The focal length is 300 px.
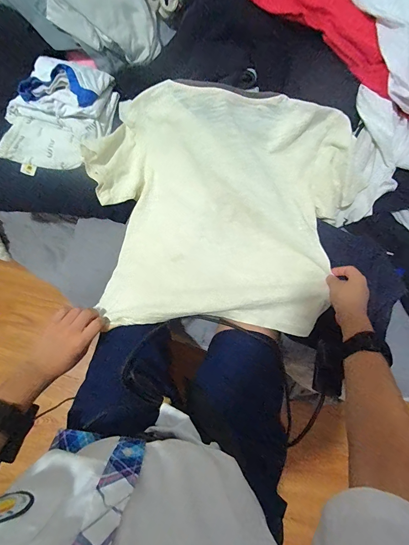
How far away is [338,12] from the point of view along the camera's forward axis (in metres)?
0.47

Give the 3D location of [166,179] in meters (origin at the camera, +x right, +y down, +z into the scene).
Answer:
(-0.069, -0.169, 0.541)

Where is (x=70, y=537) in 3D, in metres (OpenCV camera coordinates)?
(-0.082, 0.163, 0.183)

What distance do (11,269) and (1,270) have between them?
2.9cm

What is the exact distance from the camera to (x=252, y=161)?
482 millimetres

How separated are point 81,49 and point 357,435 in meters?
0.72

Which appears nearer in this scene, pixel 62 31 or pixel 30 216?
pixel 62 31

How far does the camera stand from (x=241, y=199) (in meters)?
0.49

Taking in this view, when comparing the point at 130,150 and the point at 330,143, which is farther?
the point at 130,150

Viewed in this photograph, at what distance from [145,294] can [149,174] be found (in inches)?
8.95

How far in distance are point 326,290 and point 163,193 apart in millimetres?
323

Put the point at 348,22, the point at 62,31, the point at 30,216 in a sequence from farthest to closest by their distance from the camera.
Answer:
1. the point at 30,216
2. the point at 62,31
3. the point at 348,22

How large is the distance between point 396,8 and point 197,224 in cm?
45.5

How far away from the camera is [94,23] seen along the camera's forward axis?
0.52 meters

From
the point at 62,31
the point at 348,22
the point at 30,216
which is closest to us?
the point at 348,22

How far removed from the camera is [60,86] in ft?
1.66

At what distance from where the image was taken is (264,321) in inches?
18.39

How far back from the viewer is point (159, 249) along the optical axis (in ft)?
1.71

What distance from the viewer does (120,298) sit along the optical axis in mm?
480

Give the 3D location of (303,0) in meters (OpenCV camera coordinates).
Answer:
(0.157, -0.432, 0.472)

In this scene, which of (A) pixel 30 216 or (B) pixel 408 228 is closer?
(B) pixel 408 228

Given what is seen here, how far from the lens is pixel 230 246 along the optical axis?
0.49m

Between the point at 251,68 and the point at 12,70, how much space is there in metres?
0.48
